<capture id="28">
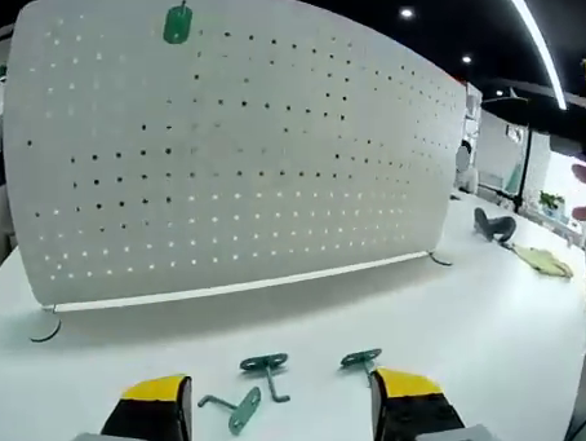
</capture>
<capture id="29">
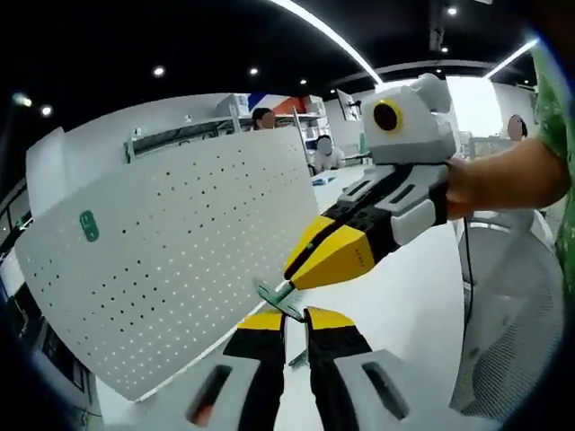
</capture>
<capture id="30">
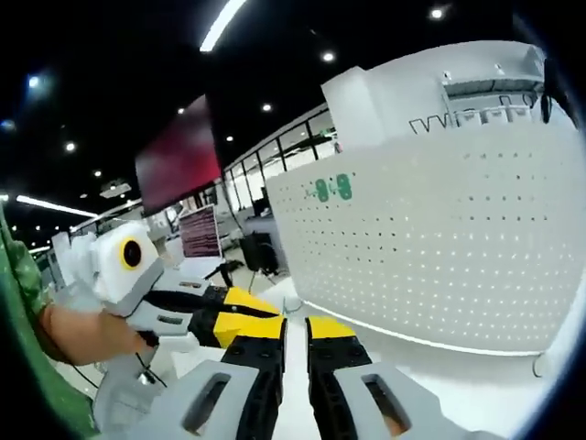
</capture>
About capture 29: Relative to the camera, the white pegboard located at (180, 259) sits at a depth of 27.1 centimetres.
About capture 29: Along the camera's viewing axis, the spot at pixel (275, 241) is 44.4 centimetres out.
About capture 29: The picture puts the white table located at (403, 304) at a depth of 29.1 centimetres.
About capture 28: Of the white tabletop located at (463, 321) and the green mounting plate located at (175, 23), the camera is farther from the white tabletop.
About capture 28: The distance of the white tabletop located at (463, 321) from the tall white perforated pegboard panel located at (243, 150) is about 37.4 centimetres.
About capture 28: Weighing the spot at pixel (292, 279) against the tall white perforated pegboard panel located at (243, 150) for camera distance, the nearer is the tall white perforated pegboard panel located at (243, 150).
